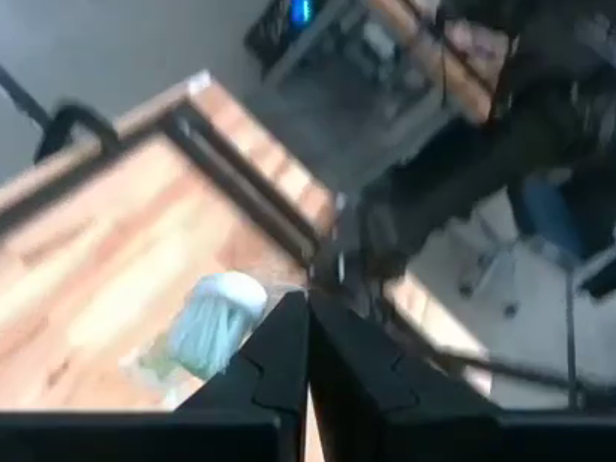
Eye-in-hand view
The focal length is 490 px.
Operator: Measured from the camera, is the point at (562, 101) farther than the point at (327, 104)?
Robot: No.
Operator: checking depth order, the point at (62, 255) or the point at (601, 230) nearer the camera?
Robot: The point at (62, 255) is closer.
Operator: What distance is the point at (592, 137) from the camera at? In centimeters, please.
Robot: Estimated at 51.4 cm.
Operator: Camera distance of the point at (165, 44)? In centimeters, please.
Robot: Roughly 226.1 cm from the viewpoint.
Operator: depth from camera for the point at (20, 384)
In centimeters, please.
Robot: The depth is 43.5 cm.
